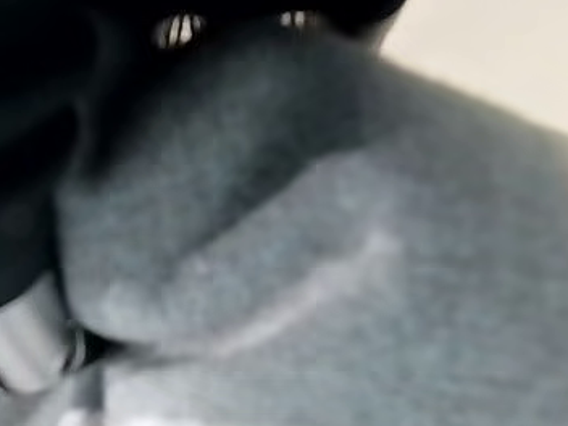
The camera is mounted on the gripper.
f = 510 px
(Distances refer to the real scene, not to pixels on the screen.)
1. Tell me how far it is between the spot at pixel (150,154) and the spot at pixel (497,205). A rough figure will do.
4 cm.
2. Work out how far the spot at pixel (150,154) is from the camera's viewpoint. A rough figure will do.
7 cm.
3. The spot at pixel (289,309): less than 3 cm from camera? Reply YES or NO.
NO.
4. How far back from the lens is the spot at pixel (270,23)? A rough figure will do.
7 cm.
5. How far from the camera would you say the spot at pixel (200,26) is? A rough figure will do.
7 cm.
